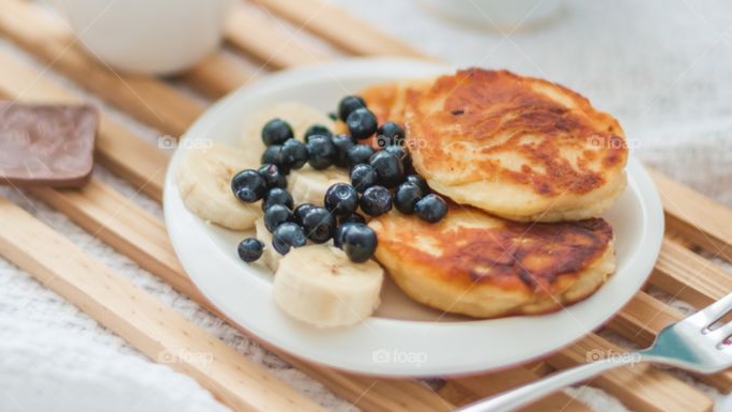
Input: The sliced banana pile at pixel (x=303, y=265) closer than 70 centimetres to the lens?
A: No
B: Yes
Output: B: Yes
Input: How far is the white plate from me, looking through this camera?
A: 56.0 centimetres
B: 16.4 centimetres
C: 8.9 centimetres
D: 30.3 centimetres
Output: A: 56.0 centimetres
Input: How far apart are the sliced banana pile at pixel (x=303, y=265) and the white plate at pixel (x=395, y=316) in real space, point to point?
A: 1.0 centimetres
B: 1.9 centimetres
C: 3.7 centimetres
Output: C: 3.7 centimetres
Input: If I'm looking through this camera, how far away is the pancake at pixel (x=493, y=262)?
A: 119.4 centimetres
B: 80.9 centimetres
C: 54.9 centimetres
Output: C: 54.9 centimetres
Input: Give me the range from the camera to point (x=383, y=256).
A: 93.8 centimetres
B: 156.0 centimetres
C: 33.9 centimetres
D: 56.4 centimetres
Output: D: 56.4 centimetres
